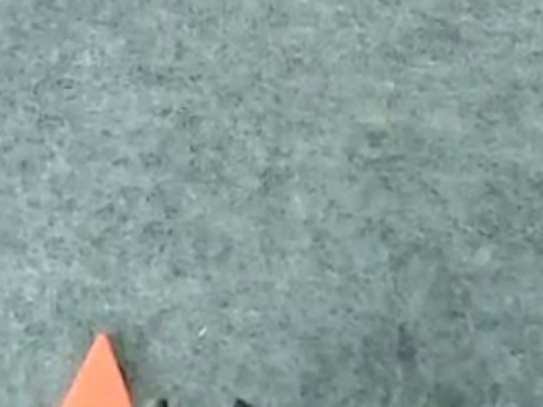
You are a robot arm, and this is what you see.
Relative to the camera, is point (x=374, y=391) farther off than point (x=418, y=44)? (yes/no)
Answer: No
What's the z-distance of point (x=298, y=100) from the camera?
Answer: 0.24 m
distance from point (x=523, y=127) to point (x=298, y=100)?
Answer: 0.06 m
Of point (x=178, y=85) and point (x=15, y=317), is the latter farther from the camera? (yes/no)
Answer: No
What's the length of the vector from point (x=178, y=85) to point (x=418, y=44)?
Answer: 0.06 m
distance from point (x=15, y=317) to point (x=480, y=77)?
Answer: 0.13 m
